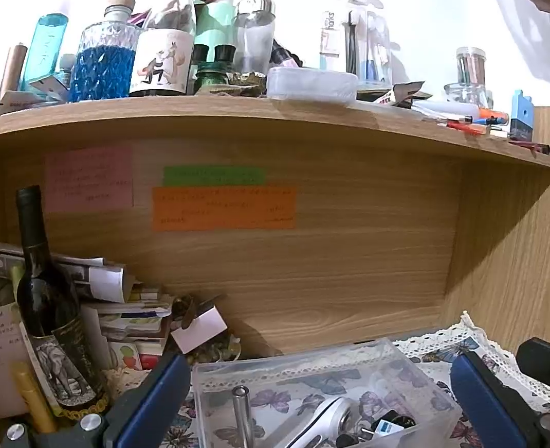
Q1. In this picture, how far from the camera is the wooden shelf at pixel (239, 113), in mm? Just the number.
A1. 217

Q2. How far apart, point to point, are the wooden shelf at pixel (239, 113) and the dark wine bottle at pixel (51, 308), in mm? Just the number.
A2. 243

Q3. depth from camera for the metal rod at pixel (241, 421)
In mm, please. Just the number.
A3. 250

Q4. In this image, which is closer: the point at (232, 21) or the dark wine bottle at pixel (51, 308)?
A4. dark wine bottle at pixel (51, 308)

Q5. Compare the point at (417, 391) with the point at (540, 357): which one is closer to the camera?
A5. point at (540, 357)

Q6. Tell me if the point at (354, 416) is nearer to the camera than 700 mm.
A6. Yes.

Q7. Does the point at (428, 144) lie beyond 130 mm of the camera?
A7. Yes.

